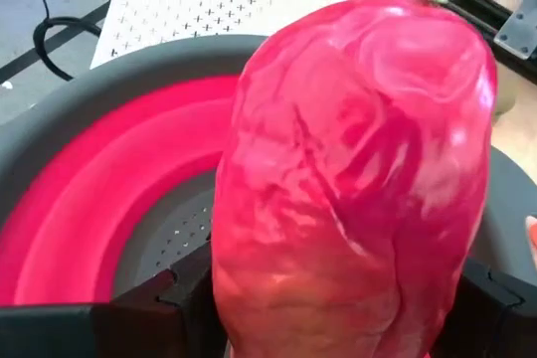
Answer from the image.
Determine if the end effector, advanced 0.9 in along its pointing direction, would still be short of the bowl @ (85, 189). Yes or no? Yes.
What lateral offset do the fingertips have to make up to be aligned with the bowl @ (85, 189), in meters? 0.099 m left.
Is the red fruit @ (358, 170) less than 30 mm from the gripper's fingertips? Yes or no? No.
